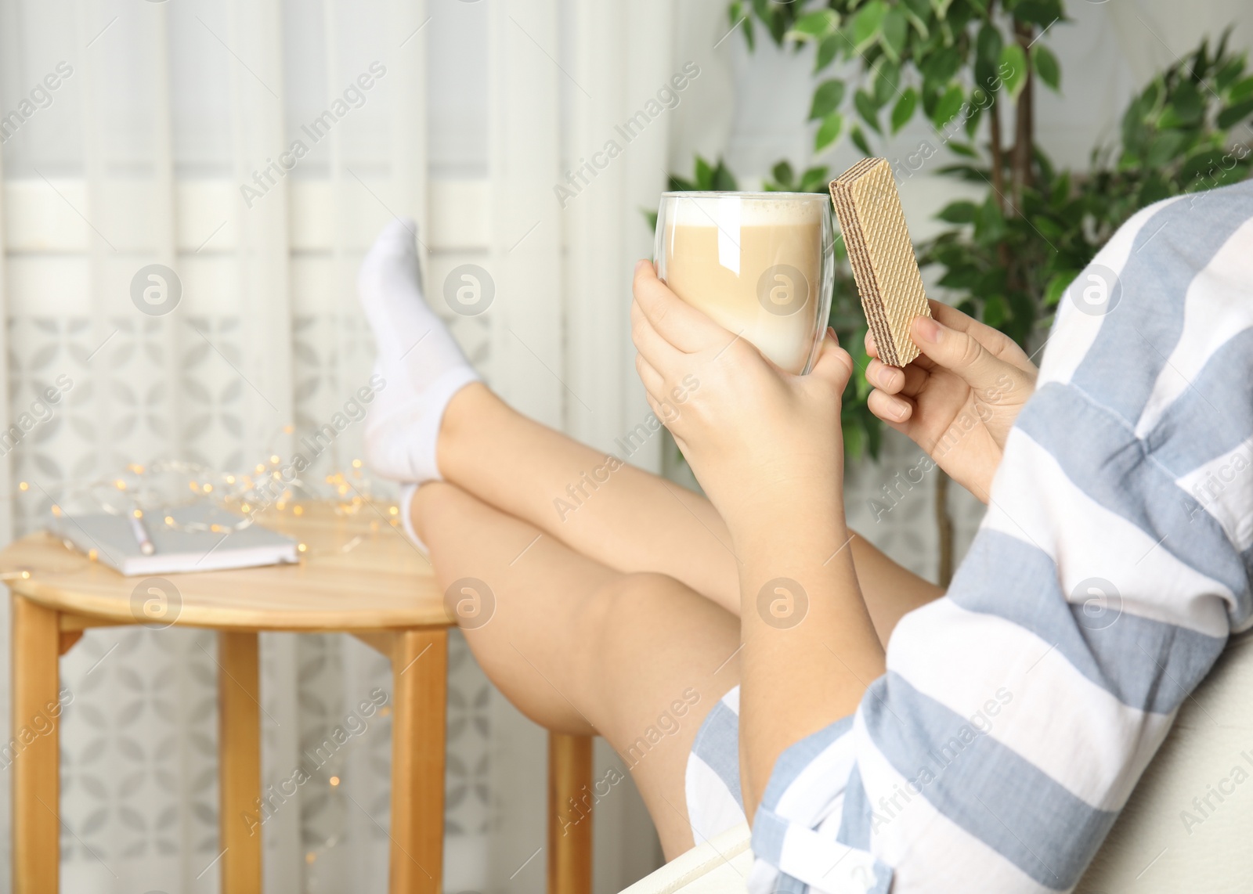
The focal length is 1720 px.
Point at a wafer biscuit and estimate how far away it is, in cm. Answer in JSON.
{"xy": [881, 256], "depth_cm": 85.2}
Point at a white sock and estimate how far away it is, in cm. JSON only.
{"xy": [407, 359], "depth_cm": 141.4}
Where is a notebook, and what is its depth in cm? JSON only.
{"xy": [177, 541], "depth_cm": 126.9}
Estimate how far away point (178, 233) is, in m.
1.51
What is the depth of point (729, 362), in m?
0.86
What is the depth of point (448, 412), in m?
1.35
